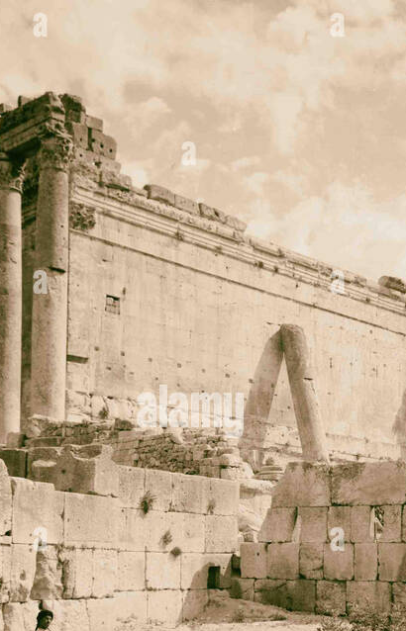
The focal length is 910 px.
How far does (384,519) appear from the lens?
13.2 meters

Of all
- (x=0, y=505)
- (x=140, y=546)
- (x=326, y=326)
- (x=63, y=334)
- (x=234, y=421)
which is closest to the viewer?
(x=0, y=505)

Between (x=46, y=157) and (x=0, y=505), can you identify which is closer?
(x=0, y=505)

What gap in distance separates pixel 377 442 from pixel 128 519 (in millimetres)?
20308

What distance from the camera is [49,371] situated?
2088cm

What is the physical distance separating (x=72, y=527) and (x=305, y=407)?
14.8 metres

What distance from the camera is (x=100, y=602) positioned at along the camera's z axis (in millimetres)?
11782

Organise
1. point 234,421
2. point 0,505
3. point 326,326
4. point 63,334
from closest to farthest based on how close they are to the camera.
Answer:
point 0,505
point 63,334
point 234,421
point 326,326

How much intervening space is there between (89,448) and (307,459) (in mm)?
12795

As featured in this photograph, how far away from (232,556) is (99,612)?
347 centimetres

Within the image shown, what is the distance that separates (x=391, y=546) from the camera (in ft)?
42.7

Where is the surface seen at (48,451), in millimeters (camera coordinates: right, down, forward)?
(-2380, 2077, 13756)

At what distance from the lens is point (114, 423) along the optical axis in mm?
19102

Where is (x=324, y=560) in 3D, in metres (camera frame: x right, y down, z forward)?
(1.90, 3.79, 13.76)

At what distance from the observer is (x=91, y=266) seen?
22832 mm

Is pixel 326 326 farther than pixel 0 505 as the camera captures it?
Yes

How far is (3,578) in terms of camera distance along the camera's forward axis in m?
10.3

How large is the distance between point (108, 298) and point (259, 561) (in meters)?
10.5

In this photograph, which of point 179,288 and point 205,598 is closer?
point 205,598

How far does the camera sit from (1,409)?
822 inches

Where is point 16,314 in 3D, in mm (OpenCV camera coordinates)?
(-4434, -20, 21754)

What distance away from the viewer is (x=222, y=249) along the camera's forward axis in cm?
2677

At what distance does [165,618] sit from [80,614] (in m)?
2.07
